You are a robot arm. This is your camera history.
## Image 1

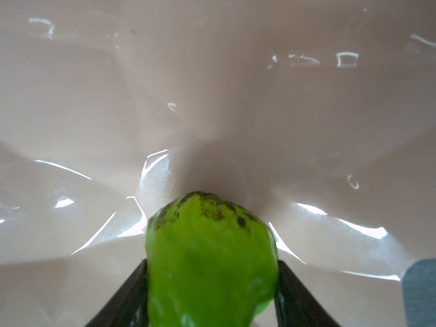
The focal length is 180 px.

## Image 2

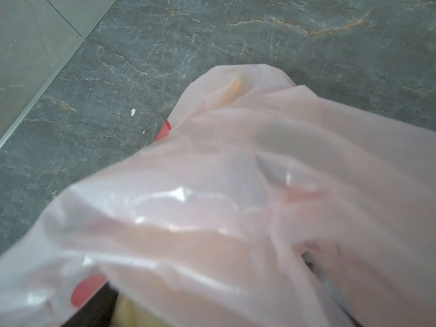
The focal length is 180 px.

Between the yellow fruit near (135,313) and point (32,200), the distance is 282 millimeters.
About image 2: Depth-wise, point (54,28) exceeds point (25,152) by 50 millimeters.
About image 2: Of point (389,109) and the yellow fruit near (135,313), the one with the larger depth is point (389,109).
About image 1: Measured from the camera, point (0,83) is 59 millimeters away.
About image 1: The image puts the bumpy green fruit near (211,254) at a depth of 73 millimeters.
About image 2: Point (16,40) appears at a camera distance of 289 millimeters.
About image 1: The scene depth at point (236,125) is 83 millimeters.
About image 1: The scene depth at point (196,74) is 71 millimeters.
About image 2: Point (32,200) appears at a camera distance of 252 millimeters.
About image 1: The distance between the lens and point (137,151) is 90 millimeters.
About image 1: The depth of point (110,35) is 61 millimeters.
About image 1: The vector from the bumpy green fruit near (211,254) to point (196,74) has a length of 66 millimeters.
